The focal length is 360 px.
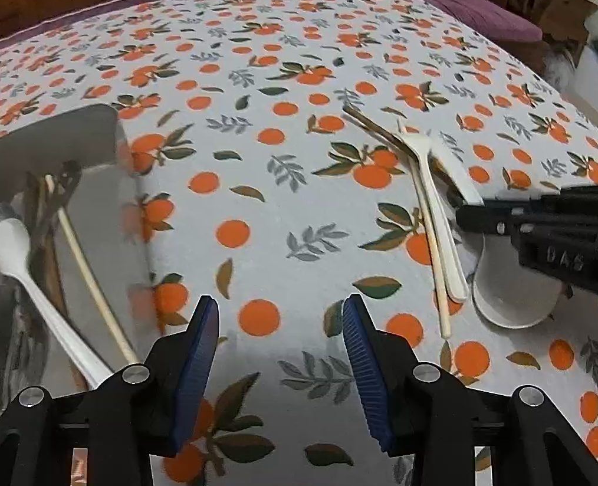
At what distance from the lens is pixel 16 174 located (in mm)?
210

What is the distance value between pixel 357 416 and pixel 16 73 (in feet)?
1.872

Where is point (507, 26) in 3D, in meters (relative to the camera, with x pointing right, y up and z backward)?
(0.640, 0.629, -0.813)

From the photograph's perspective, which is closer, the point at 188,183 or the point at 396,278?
the point at 396,278

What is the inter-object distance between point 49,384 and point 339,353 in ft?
0.510

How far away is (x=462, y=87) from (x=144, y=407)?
15.86 inches

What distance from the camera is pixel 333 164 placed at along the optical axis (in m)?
0.255

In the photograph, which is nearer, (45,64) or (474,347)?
(474,347)

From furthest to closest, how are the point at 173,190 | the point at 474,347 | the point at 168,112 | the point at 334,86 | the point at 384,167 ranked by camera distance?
the point at 334,86 > the point at 168,112 > the point at 384,167 > the point at 173,190 > the point at 474,347

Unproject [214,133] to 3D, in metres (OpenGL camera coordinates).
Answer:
(-0.067, 0.086, -0.271)

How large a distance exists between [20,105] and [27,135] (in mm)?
186

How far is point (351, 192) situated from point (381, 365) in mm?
167

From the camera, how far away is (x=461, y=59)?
1.284 ft

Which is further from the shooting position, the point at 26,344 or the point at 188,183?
the point at 188,183

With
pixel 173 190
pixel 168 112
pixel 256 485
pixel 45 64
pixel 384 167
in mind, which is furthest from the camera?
pixel 45 64

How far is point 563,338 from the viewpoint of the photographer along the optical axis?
0.586ft

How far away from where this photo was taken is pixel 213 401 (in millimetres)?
158

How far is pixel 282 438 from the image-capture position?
150 millimetres

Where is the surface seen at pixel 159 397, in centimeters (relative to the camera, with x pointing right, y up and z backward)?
(-3.1, -3.6, -7.4)

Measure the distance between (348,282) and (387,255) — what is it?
31 millimetres

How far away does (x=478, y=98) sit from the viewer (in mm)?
333

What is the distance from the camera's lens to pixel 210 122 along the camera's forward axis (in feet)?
0.918

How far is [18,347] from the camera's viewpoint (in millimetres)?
146
